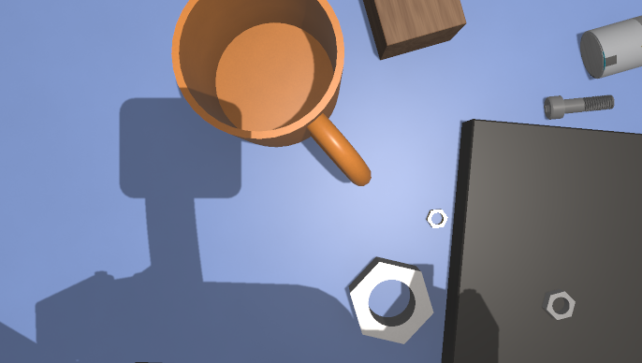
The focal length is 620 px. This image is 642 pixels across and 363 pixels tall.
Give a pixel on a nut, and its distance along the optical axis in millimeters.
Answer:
(564, 310), 309 millimeters

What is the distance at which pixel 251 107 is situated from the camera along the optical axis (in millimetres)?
334

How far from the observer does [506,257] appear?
312 millimetres

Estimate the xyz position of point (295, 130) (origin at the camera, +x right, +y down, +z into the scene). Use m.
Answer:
(-0.010, -0.021, 0.252)

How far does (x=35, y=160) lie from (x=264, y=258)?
136 millimetres

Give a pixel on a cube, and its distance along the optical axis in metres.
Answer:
(412, 2), 0.297 metres

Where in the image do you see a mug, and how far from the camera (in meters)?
[265, 62], 0.334 meters

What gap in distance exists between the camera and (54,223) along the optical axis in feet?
1.116

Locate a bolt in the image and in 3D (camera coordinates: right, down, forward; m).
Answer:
(576, 105), at (0.136, -0.041, 0.327)

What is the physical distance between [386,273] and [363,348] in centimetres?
5.0

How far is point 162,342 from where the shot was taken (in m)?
0.341

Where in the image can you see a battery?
(638, 41)

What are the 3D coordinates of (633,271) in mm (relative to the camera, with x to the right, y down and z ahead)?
(158, 46, 312)

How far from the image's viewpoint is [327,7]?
250mm

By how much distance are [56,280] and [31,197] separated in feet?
0.154

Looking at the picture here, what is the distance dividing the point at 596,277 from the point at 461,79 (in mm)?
125

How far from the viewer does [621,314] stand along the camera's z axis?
12.28 inches

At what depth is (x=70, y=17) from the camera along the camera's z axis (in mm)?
338

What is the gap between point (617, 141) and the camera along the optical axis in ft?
1.019

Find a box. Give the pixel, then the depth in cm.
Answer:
(576,242), 31.2 cm
